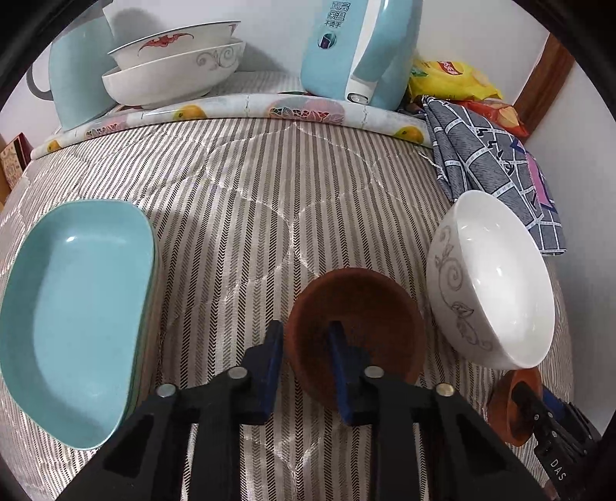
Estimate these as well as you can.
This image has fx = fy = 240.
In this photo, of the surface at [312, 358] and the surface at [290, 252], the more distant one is the surface at [290, 252].
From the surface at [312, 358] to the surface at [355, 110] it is 23.5 centimetres.
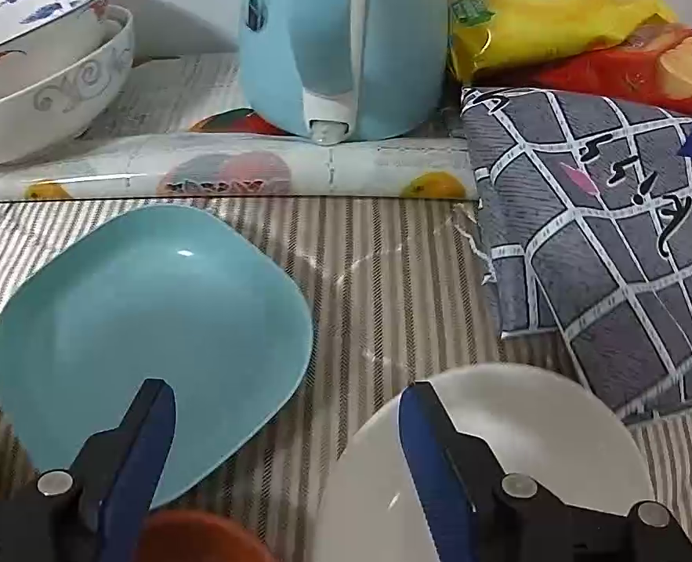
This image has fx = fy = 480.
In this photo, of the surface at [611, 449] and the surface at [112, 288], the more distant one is the surface at [112, 288].
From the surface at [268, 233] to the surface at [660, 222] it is 22.7 centimetres.
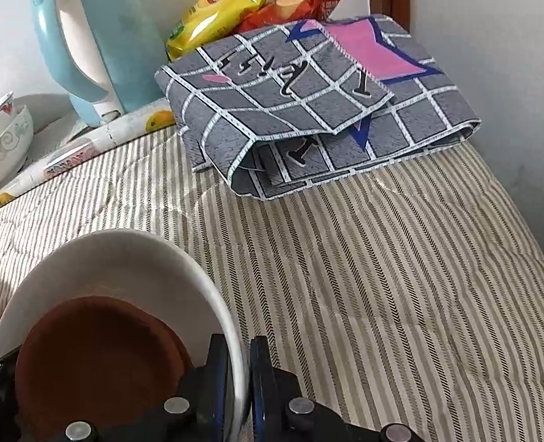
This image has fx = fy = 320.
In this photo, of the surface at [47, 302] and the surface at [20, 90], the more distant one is the surface at [20, 90].
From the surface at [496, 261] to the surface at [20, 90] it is 66.6 centimetres.
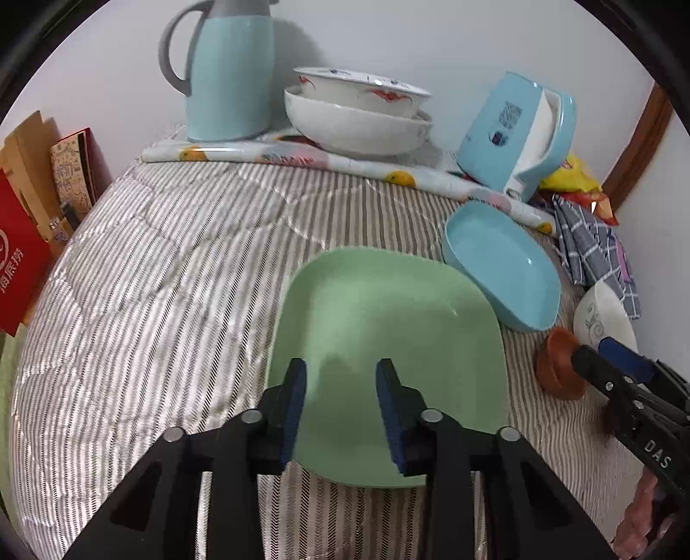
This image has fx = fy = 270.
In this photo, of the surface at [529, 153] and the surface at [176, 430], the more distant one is the surface at [529, 153].
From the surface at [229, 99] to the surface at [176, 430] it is 34.2 centimetres.
